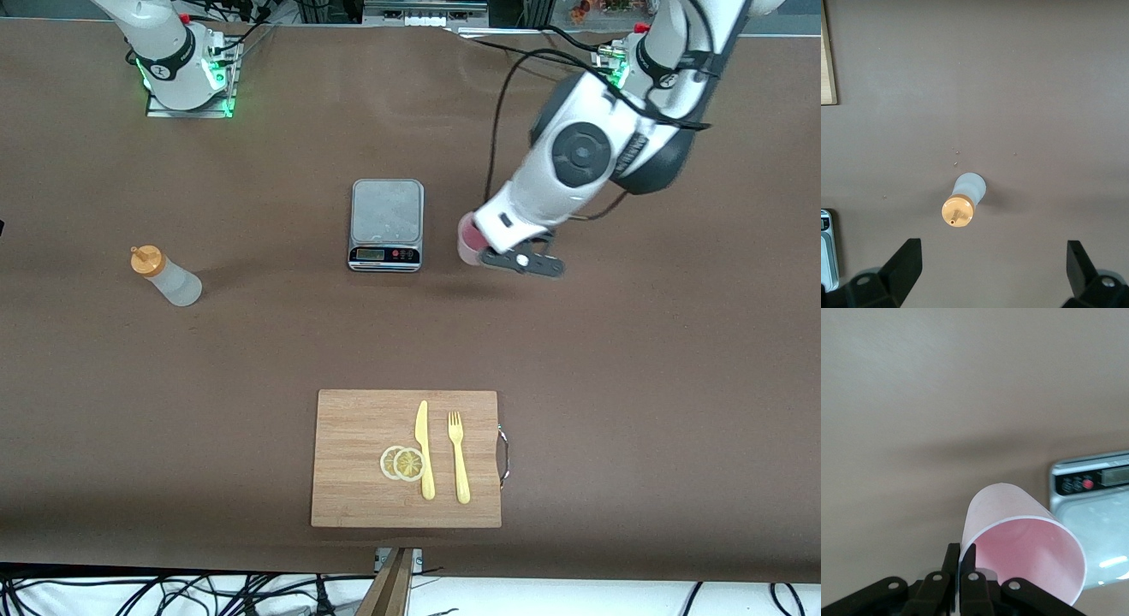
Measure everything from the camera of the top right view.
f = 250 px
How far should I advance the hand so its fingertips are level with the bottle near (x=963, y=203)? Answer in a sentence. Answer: The remaining forward travel before the fingers are even with the bottle near (x=963, y=203) is 24.3 cm.
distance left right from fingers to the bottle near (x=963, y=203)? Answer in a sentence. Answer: I need to move sideways to line up with the bottle near (x=963, y=203), and the move is 6.9 cm to the left.
